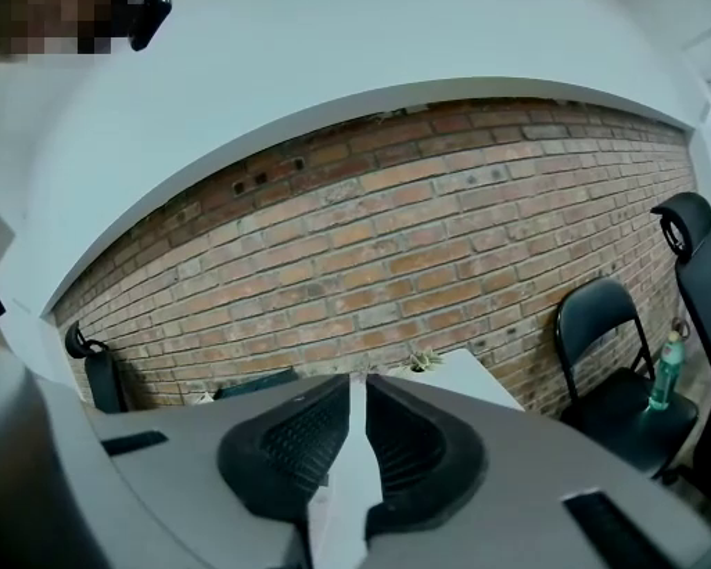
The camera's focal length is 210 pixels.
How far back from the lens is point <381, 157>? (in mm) About 527 mm.
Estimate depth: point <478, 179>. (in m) Approximately 0.517 m.
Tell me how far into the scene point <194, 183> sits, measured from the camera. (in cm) Point <194, 183> sits about 52.6 cm away.
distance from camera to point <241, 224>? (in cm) 58.2 cm.
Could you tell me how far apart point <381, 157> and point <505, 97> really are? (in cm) About 51.8 cm apart.
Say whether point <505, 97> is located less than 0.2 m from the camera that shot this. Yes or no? no
